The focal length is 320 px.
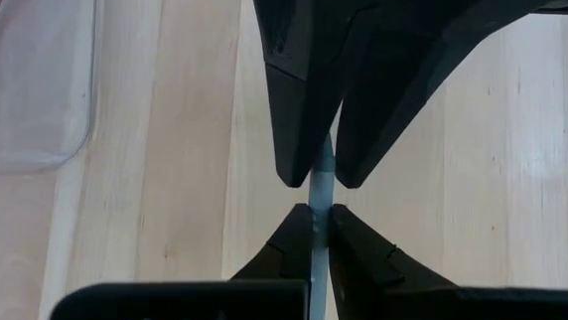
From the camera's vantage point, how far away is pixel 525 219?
21.2cm

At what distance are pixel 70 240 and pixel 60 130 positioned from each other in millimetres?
62

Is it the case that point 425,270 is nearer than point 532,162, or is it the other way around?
point 425,270

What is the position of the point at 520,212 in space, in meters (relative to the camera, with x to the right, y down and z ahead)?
(0.162, 0.036, 0.212)

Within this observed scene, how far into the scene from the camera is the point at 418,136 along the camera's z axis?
0.21m

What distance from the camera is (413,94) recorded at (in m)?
0.09

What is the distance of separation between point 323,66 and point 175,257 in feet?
0.49

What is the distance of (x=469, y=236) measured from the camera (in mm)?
206

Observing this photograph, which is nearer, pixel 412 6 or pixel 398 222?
pixel 412 6

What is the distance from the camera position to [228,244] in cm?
18.8

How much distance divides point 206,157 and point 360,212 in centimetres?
10.1

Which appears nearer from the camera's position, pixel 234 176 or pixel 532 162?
pixel 234 176

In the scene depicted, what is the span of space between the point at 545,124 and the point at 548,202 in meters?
0.06

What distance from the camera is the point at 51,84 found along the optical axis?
0.19 metres

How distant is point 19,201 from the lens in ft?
0.59

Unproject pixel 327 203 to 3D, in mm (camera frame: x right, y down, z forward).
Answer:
(14, 14, 101)

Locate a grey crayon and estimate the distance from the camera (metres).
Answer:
(319, 244), 0.093 metres

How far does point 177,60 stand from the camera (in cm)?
19.8
